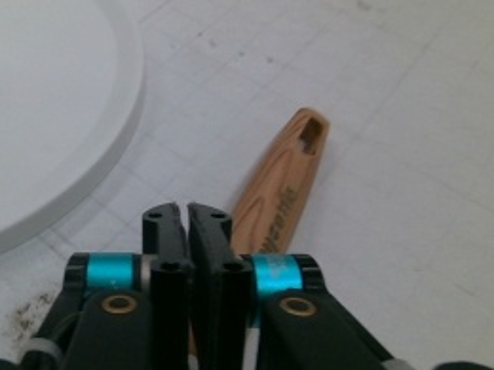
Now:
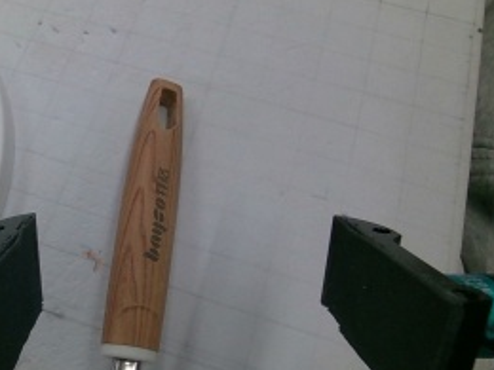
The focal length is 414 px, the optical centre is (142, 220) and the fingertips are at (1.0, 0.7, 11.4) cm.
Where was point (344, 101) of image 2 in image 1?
out of view
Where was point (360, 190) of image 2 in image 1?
out of view
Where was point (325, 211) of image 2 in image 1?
[471, 308]
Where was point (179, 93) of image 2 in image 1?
[326, 129]
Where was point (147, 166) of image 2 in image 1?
[275, 179]
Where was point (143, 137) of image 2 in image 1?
[277, 153]
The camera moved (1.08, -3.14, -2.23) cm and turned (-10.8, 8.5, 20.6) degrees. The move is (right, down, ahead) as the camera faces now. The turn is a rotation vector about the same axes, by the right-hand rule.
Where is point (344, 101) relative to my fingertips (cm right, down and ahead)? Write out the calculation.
In image 1: out of view, so can't triangulate
Estimated depth ≈ 19.8 cm
Right of the camera = (x − centre x) × depth / focal length = (344 − 142) × 19.8 / 414 = 9.7 cm
Down from the camera = (y − centre y) × depth / focal length = (101 − 220) × 19.8 / 414 = -5.7 cm
Offset = (right, down, depth) − fingertips = (9.7, -5.7, 19.8) − (1.0, 0.7, 11.4) = (8.7, -6.4, 8.4) cm
Between the fingers? no
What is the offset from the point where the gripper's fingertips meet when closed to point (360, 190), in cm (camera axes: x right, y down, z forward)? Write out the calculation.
In image 1: out of view, so can't triangulate
Estimated depth ≈ 18.3 cm
Right of the camera = (x − centre x) × depth / focal length = (360 − 142) × 18.3 / 414 = 9.6 cm
Down from the camera = (y − centre y) × depth / focal length = (190 − 220) × 18.3 / 414 = -1.3 cm
Offset = (right, down, depth) − fingertips = (9.6, -1.3, 18.3) − (1.0, 0.7, 11.4) = (8.6, -2.0, 6.9) cm
Between the fingers? no
